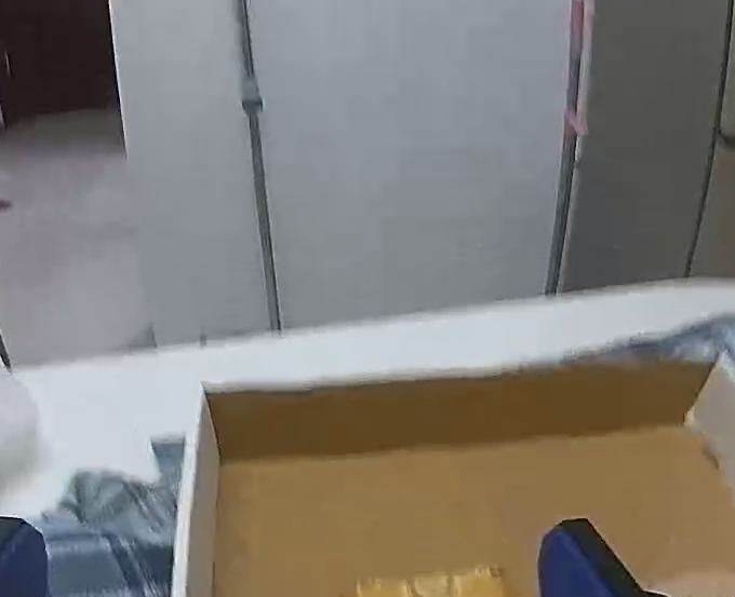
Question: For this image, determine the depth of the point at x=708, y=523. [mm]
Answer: 246 mm

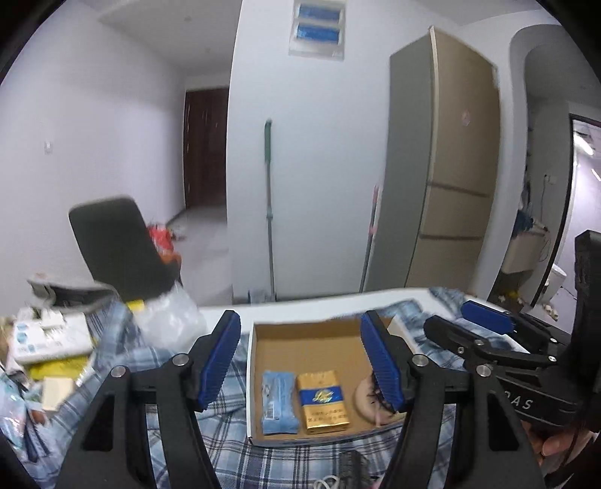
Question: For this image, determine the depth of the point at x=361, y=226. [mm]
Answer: 1446 mm

